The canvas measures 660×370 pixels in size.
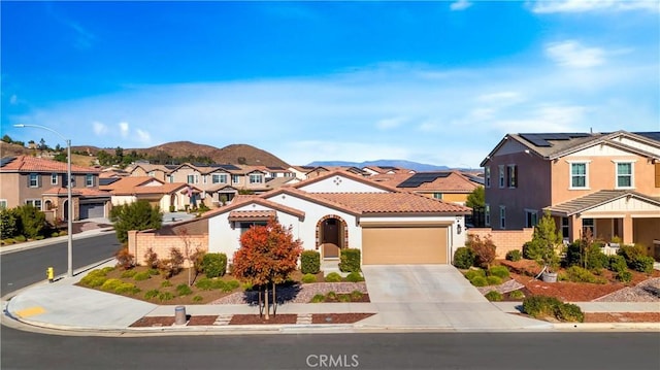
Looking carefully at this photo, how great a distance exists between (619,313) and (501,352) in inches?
260

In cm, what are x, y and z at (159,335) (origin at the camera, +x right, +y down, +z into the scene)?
(-557, 492, 1503)

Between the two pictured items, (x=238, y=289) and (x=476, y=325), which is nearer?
(x=476, y=325)

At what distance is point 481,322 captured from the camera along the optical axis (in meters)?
15.9

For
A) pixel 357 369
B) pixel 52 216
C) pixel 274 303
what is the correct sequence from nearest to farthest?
pixel 357 369, pixel 274 303, pixel 52 216

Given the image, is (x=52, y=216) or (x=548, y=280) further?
(x=52, y=216)

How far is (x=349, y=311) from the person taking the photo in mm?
17031

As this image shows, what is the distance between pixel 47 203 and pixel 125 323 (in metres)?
37.3

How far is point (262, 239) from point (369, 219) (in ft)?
31.5

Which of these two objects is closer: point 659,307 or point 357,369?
point 357,369

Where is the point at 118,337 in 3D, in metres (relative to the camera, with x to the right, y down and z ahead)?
(-6.85, 4.93, 14.87)

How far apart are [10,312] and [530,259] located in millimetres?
23729

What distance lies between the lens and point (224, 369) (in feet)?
39.7

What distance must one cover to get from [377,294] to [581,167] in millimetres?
15360

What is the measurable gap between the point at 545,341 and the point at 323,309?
754 cm

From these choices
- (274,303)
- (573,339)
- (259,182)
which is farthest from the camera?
(259,182)

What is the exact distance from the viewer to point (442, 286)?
2045cm

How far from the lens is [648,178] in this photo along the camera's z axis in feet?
86.6

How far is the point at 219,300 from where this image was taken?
18.6 metres

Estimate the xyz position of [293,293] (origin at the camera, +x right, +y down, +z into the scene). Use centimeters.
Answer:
(-154, 456, 1936)

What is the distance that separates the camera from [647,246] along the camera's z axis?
25609 mm

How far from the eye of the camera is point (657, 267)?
22875mm

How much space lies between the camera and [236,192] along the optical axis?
69.4 metres
